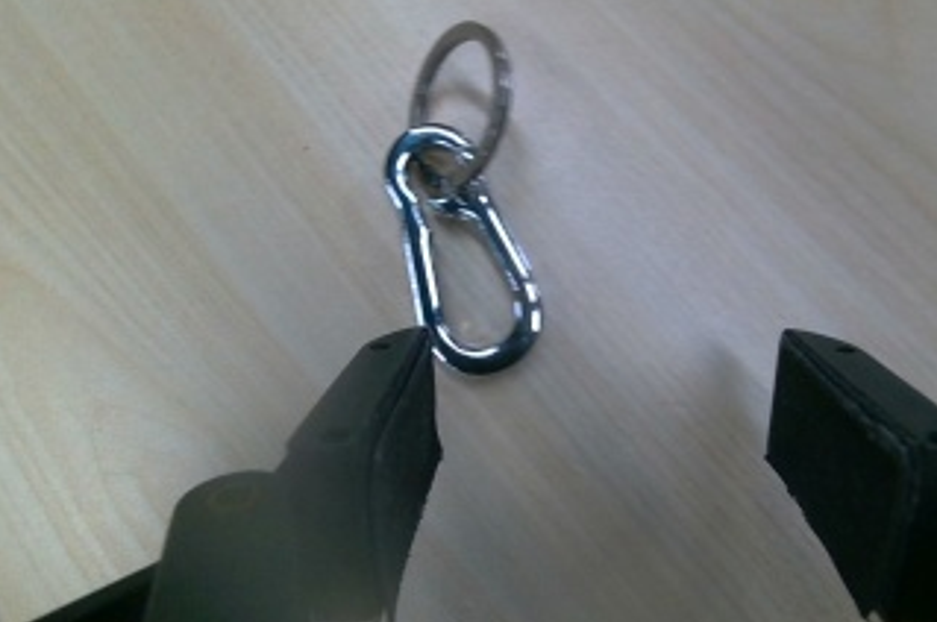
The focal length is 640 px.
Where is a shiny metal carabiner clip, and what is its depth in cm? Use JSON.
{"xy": [427, 139], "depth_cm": 12.5}
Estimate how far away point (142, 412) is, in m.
0.126
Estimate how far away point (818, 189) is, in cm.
12.5
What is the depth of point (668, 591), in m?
0.120
